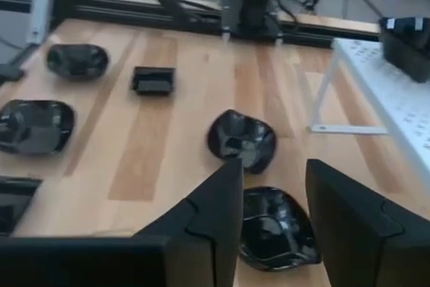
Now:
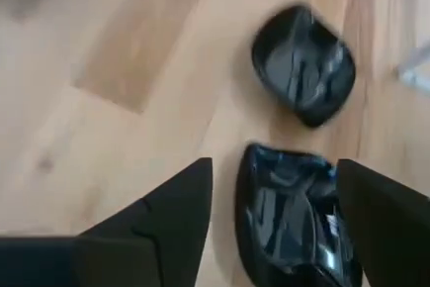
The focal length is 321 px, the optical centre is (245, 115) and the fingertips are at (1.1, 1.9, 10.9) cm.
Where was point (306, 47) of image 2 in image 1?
[240, 132]
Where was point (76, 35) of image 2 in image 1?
[103, 173]
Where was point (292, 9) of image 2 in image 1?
[223, 115]
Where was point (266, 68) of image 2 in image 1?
[221, 153]
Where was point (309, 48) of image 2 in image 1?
[242, 132]
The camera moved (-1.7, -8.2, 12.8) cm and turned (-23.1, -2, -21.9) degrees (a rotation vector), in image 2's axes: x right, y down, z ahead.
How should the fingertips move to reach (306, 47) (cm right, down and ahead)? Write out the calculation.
Same point in image 1: (240, 132)
Lens distortion: small
Corrected for the turn = (240, 132) rotated by (23.1, 2, 21.9) degrees = (271, 0)
Parallax in y = 0 - 47 = -47 px
Pixels from centre = 0 - 115 = -115 px
Depth = (focal length * move down - pixels from centre * move ahead) / parallax = (321 * (-8.2) - (-115) * 12.8) / (-47) = (-2632.2 - (-1472)) / (-47) = -1160.2 / (-47) = 24.7 cm
Right of the camera = (x - centre x) * depth / focal length = (306 - 245) * 24.7 / 321 = 4.7 cm
Down from the camera = (y - centre y) * depth / focal length = (47 - 115) * 24.7 / 321 = -5.2 cm
From the fingertips = (right, down, depth) - fingertips = (4.7, -5.2, 24.7) - (1.1, 1.9, 10.9) = (3.6, -7.1, 13.8) cm
Between the fingers? no
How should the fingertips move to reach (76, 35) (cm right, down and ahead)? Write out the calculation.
Same point in image 1: (103, 173)
Lens distortion: small
Corrected for the turn = (103, 173) rotated by (23.1, 2, 21.9) degrees = (124, -13)
Parallax in x = 124 - 76 = 48 px
Pixels from centre = 124 - 245 = -121 px
Depth = (focal length * move right - pixels from centre * move ahead) / parallax = (321 * (-1.7) - (-121) * 12.8) / 48 = (-545.7 - (-1548.8)) / 48 = 1003.1 / 48 = 20.9 cm
Right of the camera = (x - centre x) * depth / focal length = (76 - 245) * 20.9 / 321 = -11.0 cm
Down from the camera = (y - centre y) * depth / focal length = (35 - 115) * 20.9 / 321 = -5.2 cm
From the fingertips = (right, down, depth) - fingertips = (-11.0, -5.2, 20.9) - (1.1, 1.9, 10.9) = (-12.1, -7.1, 10.0) cm
Between the fingers? no
